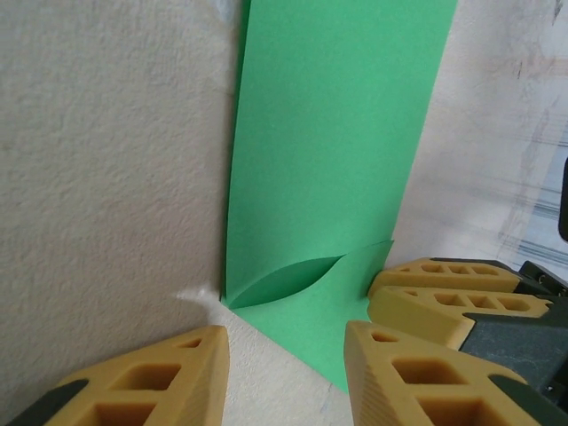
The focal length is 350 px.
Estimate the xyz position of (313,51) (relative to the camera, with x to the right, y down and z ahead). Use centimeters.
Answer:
(0.9, -4.1, 9.0)

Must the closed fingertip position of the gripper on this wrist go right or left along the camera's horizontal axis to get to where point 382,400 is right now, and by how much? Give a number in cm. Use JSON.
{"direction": "right", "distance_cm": 1.7}

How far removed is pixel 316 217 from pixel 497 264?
4.61 inches

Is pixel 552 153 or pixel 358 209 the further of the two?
pixel 552 153

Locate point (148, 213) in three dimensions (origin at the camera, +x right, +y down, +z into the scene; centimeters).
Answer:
(-2.7, 0.1, 7.1)

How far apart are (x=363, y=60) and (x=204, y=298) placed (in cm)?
8.4

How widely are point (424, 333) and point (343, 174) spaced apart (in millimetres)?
68

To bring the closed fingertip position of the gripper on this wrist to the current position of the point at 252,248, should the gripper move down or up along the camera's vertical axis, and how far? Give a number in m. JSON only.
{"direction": "up", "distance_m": 0.024}

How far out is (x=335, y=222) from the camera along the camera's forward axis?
12.4 centimetres

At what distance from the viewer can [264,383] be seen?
124mm

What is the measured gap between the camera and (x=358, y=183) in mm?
126

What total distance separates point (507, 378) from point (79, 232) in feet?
0.27

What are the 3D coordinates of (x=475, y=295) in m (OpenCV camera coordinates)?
(0.079, 0.034, 0.139)

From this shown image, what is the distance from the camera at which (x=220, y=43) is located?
7.1 cm

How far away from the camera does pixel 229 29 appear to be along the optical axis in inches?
2.81

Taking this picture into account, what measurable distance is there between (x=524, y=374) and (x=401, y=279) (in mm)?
55

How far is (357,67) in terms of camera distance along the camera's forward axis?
0.343ft

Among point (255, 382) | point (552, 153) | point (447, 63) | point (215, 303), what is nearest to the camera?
point (215, 303)

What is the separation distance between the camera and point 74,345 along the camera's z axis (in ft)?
0.22

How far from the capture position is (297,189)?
0.337 ft

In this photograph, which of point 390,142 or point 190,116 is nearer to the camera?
point 190,116

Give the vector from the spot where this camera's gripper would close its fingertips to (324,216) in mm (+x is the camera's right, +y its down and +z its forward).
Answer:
(14, -32, 24)

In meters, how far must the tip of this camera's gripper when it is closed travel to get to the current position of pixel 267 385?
0.04

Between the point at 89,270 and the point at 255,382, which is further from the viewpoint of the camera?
the point at 255,382

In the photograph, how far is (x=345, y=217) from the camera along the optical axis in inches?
5.01

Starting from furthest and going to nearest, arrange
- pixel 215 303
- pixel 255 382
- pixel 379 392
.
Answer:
pixel 255 382
pixel 215 303
pixel 379 392

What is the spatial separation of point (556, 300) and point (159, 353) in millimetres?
152
